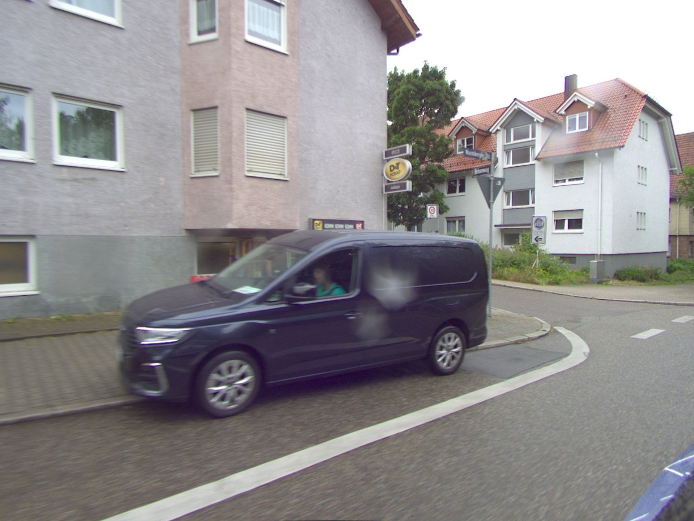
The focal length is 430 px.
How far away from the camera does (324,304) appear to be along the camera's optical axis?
4.60 meters

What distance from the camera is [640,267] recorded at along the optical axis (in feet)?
79.1

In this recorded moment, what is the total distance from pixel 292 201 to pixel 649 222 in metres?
26.9

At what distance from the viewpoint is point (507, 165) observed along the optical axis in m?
28.2

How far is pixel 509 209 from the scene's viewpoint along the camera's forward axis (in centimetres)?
2822

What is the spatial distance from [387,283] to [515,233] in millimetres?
25557

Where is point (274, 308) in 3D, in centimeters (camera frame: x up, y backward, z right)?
(-46, -431, -73)

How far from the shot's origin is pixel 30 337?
6309mm

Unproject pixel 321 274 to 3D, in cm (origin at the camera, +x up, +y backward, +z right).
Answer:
(-16, -519, -31)

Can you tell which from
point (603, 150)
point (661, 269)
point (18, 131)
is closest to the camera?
point (18, 131)

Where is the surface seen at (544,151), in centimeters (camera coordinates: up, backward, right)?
(620, -2581, 1163)

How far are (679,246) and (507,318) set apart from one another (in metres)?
35.1

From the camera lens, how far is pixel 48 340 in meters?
6.30

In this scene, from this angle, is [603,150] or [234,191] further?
[603,150]

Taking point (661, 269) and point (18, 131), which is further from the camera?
point (661, 269)

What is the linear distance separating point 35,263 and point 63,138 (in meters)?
2.42

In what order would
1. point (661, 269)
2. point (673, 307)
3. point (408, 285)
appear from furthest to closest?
point (661, 269), point (673, 307), point (408, 285)

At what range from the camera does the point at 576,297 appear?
14.9 metres

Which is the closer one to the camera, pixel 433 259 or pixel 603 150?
pixel 433 259

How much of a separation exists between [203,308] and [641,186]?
29.9 metres

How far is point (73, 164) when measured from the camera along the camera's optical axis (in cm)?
795

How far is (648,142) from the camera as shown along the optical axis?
88.5ft

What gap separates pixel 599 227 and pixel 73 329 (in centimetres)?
2525
